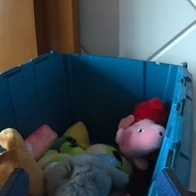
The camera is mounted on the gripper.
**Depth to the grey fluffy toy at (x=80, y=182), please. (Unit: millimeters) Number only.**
233

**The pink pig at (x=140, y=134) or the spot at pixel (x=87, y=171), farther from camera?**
pink pig at (x=140, y=134)

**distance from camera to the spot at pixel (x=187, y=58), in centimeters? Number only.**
66.9

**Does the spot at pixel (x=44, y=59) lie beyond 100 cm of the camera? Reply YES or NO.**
NO

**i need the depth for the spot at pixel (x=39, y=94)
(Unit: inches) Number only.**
22.0

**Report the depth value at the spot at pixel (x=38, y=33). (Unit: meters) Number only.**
0.661

